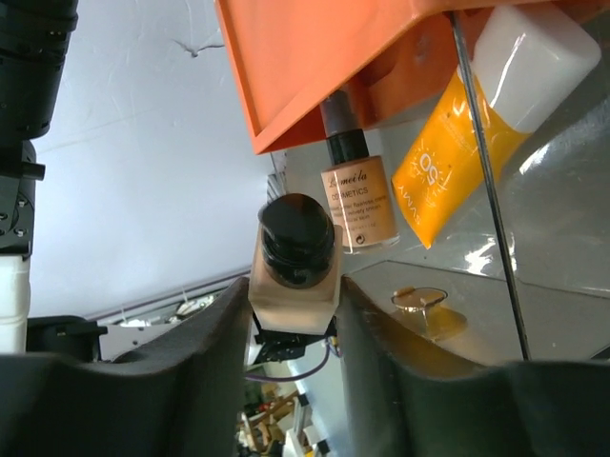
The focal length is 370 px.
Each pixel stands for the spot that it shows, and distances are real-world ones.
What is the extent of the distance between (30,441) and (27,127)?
0.242 meters

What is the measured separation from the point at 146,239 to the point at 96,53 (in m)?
0.370

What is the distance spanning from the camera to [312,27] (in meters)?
0.123

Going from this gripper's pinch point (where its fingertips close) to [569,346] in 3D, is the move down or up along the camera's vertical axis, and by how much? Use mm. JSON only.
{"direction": "down", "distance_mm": 52}

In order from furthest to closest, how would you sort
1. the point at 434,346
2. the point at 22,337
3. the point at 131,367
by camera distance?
1. the point at 22,337
2. the point at 434,346
3. the point at 131,367

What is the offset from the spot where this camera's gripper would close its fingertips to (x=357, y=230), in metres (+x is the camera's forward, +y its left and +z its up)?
(0.065, -0.034, 0.021)

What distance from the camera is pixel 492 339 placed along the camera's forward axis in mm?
294

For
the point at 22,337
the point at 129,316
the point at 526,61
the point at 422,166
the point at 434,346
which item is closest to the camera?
the point at 434,346

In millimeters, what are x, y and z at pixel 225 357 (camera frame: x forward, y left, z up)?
(86, 18, -29)

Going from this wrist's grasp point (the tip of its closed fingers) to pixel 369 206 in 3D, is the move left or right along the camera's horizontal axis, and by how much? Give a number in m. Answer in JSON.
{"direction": "right", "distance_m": 0.040}

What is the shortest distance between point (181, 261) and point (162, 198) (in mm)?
194

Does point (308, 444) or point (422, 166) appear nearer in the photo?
point (422, 166)

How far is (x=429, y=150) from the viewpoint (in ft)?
0.522

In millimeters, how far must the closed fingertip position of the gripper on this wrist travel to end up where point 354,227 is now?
76

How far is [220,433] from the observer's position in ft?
0.268

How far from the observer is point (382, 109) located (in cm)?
21.1

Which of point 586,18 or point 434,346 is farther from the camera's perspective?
point 586,18

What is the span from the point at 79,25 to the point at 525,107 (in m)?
0.532

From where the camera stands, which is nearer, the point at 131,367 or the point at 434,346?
the point at 131,367

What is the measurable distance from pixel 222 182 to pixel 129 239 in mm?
217

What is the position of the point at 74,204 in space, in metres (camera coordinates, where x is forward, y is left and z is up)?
(0.627, 0.390, 0.047)

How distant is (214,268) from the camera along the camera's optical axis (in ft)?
2.987

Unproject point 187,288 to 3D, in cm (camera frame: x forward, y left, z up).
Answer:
(90.9, 28.7, -13.7)

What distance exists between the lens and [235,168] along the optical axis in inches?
28.41

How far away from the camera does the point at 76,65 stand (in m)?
0.483

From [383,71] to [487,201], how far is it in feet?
0.404

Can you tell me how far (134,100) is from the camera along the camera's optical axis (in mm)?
547
